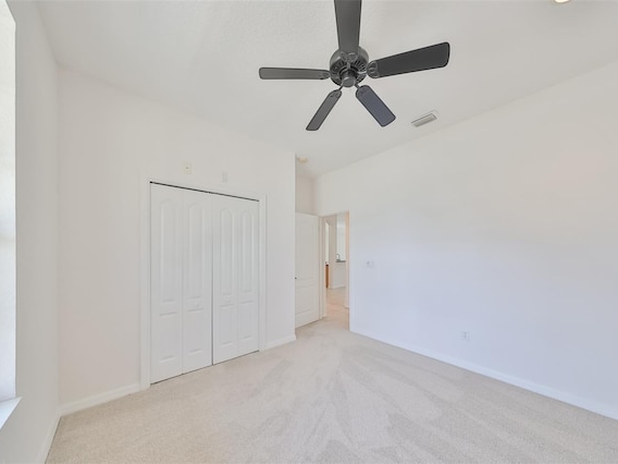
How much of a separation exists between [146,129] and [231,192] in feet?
3.41

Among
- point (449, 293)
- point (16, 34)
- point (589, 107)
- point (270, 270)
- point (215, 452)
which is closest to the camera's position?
point (16, 34)

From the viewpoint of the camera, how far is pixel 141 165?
254 cm

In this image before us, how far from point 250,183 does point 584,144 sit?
11.3 feet

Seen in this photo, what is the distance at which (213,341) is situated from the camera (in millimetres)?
2949

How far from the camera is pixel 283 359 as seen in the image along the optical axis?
9.97 feet

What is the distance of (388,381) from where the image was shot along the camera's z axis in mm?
2516

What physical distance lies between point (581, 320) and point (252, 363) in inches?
129

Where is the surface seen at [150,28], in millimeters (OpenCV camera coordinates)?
(-1122, -1440, 1804)

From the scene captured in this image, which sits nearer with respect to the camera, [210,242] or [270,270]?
[210,242]

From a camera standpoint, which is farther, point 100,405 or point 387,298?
point 387,298

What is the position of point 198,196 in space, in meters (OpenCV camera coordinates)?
(-1.27, -0.40, 2.90)

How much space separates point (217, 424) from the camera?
1943mm

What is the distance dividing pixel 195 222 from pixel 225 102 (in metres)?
1.34

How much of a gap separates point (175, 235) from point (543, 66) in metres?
3.77

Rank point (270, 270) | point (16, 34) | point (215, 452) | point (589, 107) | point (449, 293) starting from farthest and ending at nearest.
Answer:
point (270, 270)
point (449, 293)
point (589, 107)
point (215, 452)
point (16, 34)

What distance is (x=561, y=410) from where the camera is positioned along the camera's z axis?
2041 mm

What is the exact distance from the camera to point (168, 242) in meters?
2.66

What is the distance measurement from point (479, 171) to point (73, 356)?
14.3ft

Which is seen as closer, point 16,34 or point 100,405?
point 16,34

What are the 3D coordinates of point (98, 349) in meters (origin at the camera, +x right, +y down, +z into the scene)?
(-1.87, 1.04, 2.27)

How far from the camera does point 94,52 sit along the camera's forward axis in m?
2.02

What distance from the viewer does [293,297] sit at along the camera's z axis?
148 inches
